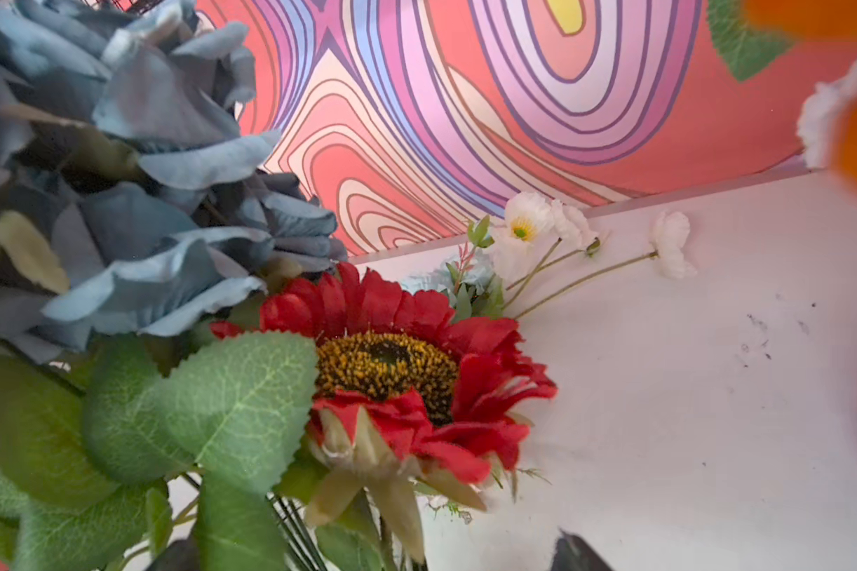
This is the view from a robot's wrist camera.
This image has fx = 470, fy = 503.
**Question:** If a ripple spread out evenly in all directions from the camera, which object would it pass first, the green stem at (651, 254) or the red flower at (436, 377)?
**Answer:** The red flower.

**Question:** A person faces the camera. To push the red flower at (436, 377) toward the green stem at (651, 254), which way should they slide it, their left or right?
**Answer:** Left.

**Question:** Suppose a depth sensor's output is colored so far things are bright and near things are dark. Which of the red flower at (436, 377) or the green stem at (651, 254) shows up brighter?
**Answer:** The green stem.

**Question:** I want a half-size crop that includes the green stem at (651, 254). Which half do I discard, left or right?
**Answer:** Left.

